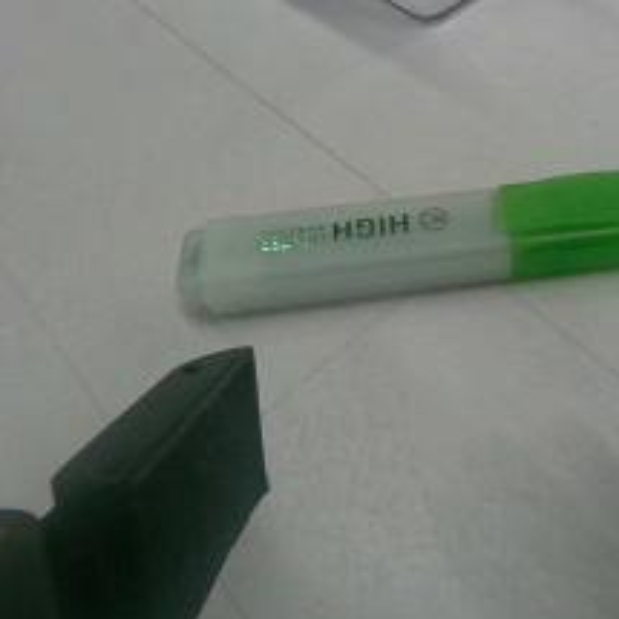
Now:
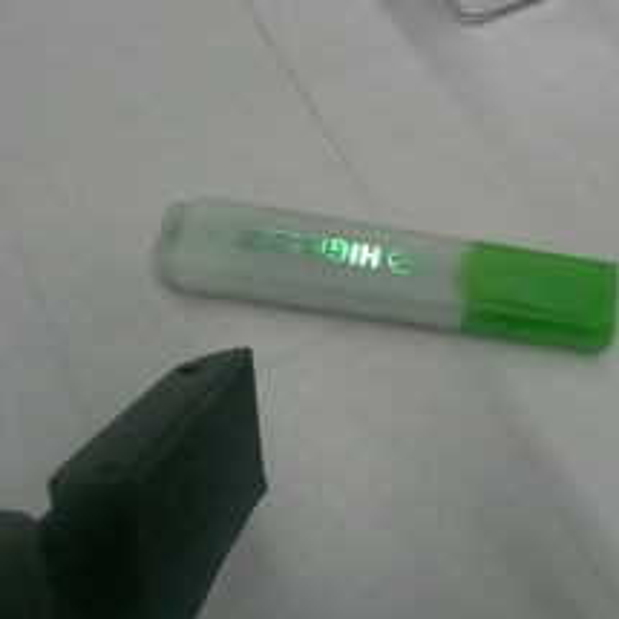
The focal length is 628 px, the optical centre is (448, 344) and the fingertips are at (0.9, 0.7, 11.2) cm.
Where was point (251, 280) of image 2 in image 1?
[285, 279]
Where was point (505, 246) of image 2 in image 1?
[531, 181]
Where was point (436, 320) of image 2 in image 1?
[485, 269]
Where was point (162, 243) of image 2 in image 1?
[184, 269]
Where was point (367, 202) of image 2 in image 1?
[380, 193]
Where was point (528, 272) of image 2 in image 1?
[564, 195]
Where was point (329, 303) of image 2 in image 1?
[370, 282]
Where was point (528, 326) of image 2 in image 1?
[581, 249]
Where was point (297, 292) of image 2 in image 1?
[334, 279]
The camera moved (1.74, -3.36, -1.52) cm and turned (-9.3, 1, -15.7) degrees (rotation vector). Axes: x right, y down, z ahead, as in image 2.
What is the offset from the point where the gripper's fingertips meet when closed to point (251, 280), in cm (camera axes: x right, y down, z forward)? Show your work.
Same point in image 1: (285, 279)
Lens distortion: small
Corrected for the turn = (285, 279) rotated by (9.3, -1, 15.7) degrees = (306, 128)
Parallax in y = 128 - 280 = -152 px
Pixels from centre = 128 - 344 = -216 px
Depth = (focal length * move down - pixels from centre * move ahead) / parallax = (628 * (-3.36) - (-216) * (-1.52)) / (-152) = (-2110.08 - 328.32) / (-152) = -2438.4 / (-152) = 16.0 cm
Right of the camera = (x - centre x) * depth / focal length = (251 - 448) * 16.0 / 628 = -5.0 cm
Down from the camera = (y - centre y) * depth / focal length = (280 - 344) * 16.0 / 628 = -1.6 cm
From the fingertips = (right, down, depth) - fingertips = (-5.0, -1.6, 16.0) - (0.9, 0.7, 11.2) = (-5.9, -2.3, 4.8) cm
Between the fingers? no
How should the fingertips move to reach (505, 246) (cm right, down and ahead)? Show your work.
Same point in image 1: (531, 181)
Lens distortion: small
Corrected for the turn = (531, 181) rotated by (9.3, -1, 15.7) degrees = (582, 98)
Parallax in y = 98 - 246 = -148 px
Pixels from centre = 98 - 344 = -246 px
Depth = (focal length * move down - pixels from centre * move ahead) / parallax = (628 * (-3.36) - (-246) * (-1.52)) / (-148) = (-2110.08 - 373.92) / (-148) = -2484 / (-148) = 16.8 cm
Right of the camera = (x - centre x) * depth / focal length = (505 - 448) * 16.8 / 628 = 1.5 cm
Down from the camera = (y - centre y) * depth / focal length = (246 - 344) * 16.8 / 628 = -2.6 cm
From the fingertips = (right, down, depth) - fingertips = (1.5, -2.6, 16.8) - (0.9, 0.7, 11.2) = (0.6, -3.3, 5.6) cm
Between the fingers? no
